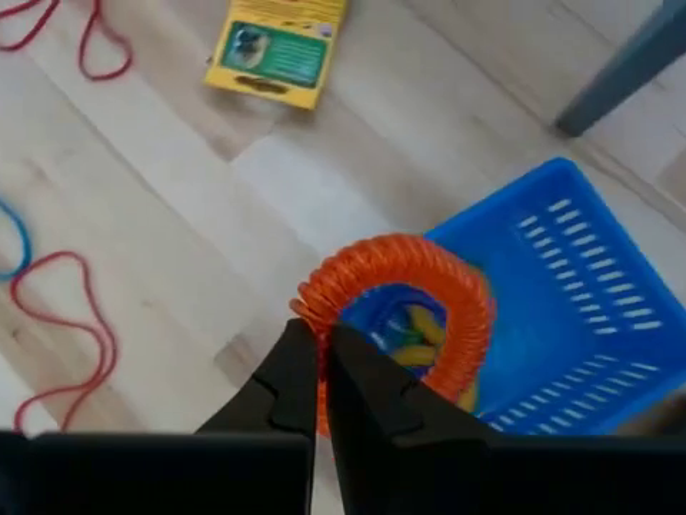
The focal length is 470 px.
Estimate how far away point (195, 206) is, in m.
0.285
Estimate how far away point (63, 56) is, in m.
0.305
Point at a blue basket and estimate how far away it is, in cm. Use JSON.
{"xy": [599, 344], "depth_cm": 25.2}
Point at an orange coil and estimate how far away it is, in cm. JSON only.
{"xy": [396, 258], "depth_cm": 10.8}
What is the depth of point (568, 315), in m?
0.262
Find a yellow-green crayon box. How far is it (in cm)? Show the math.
Location: (276, 45)
Edge pixels: (223, 29), (330, 55)
Size in pixels = sqrt((330 - 223)^2 + (55 - 29)^2) = 110 px
Physical size: about 6.9 cm
Depth = focal length * physical size / size in pixels = 470 * 6.9 / 110 = 29.5 cm
